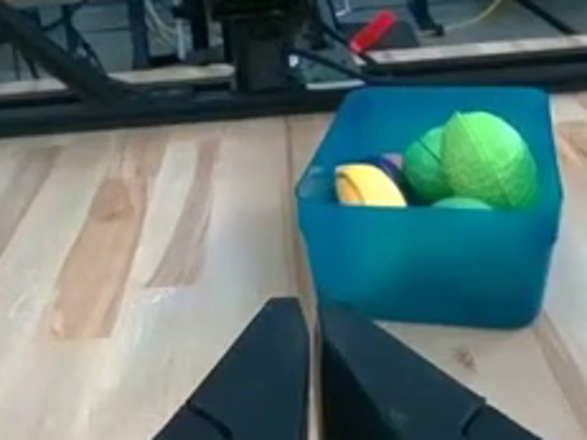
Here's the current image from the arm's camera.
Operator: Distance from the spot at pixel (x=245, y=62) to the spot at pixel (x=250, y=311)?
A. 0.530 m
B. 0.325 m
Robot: B.
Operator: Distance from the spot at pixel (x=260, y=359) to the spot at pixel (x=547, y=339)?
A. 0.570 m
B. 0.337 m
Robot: B.
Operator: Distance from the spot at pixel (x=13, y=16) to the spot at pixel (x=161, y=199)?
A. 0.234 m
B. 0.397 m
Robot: A.
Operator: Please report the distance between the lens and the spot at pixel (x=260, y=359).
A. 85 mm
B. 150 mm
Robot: A.
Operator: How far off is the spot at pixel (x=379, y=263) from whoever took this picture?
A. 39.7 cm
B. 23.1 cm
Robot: A.
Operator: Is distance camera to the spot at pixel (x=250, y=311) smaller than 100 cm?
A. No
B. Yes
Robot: B.
